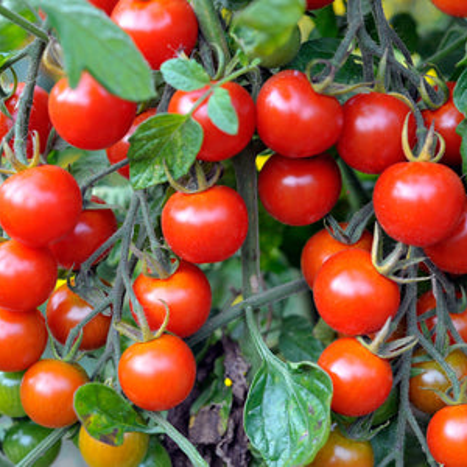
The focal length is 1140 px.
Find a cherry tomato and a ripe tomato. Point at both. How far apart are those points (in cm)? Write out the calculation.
Cherry tomato: pixel (419, 201), depth ≈ 36.2 cm
Ripe tomato: pixel (354, 293), depth ≈ 37.7 cm
Offset across the image ≈ 3.6 cm
Depth offset = 37.7 - 36.2 = 1.5 cm
Total distance = √(offset across the image² + depth offset²) = √(3.6² + 1.5²) = 3.9 cm
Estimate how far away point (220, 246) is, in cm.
38.0
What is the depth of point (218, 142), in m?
0.363
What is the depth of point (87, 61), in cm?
32.7
